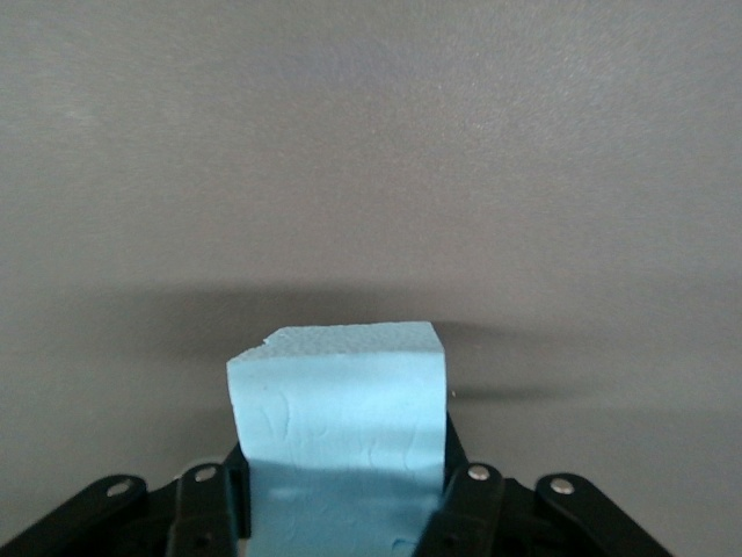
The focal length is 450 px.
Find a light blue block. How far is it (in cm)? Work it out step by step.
Position in the image: (339, 405)
Edges: (241, 446), (444, 437)
Apparent size = sqrt((444 - 241)**2 + (446 - 437)**2) = 203 px
Real size ~ 5.8 cm
Distance = focal length * real size / apparent size = 450 * 5.8 / 203 = 12.9 cm
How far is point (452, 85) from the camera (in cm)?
16.4
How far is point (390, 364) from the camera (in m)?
0.133
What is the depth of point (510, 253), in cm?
17.3
